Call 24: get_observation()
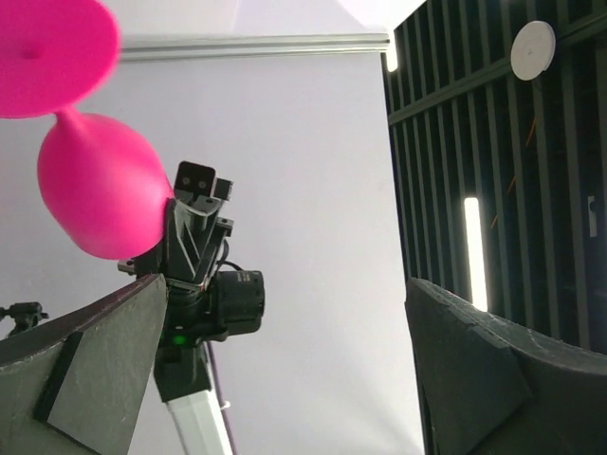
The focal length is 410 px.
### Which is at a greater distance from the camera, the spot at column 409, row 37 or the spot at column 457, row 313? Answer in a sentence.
The spot at column 409, row 37 sits farther back.

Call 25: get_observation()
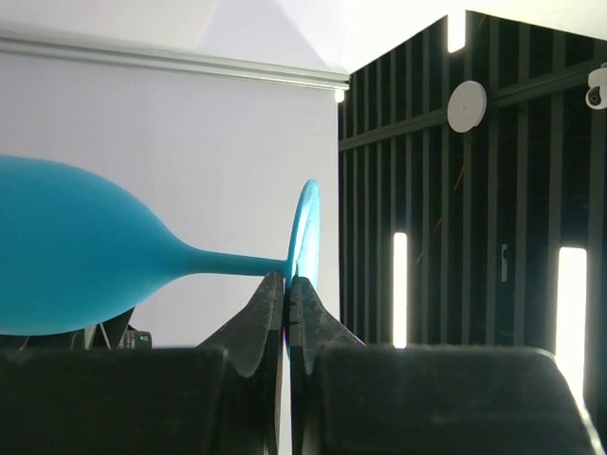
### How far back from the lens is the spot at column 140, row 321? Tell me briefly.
80.8 cm from the camera.

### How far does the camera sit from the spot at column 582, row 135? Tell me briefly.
Looks like 166.5 cm.

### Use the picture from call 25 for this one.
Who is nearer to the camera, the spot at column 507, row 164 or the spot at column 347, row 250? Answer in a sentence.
The nearer one is the spot at column 507, row 164.

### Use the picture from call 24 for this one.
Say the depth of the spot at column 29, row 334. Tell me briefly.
Close to 8.6 cm.

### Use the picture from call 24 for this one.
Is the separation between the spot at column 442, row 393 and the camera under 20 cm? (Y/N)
Y

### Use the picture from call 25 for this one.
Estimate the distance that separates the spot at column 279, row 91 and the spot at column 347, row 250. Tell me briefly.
Somewhere around 224.8 cm.

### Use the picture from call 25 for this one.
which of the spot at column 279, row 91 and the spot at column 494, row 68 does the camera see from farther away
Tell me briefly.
The spot at column 494, row 68.

